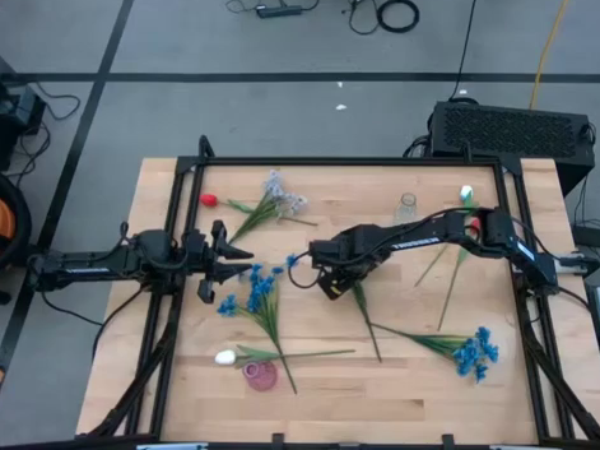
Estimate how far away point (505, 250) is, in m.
0.732
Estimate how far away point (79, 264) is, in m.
0.863
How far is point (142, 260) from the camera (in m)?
0.834
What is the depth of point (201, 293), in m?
0.808
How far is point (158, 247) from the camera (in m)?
0.786
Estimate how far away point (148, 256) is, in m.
0.782
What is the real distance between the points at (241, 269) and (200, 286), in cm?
9.0
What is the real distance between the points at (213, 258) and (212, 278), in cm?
5.3
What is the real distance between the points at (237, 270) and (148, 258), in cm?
17.6
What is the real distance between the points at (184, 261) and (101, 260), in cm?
18.6
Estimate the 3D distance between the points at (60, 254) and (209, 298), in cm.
35.4
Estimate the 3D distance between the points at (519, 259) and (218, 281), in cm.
61.7
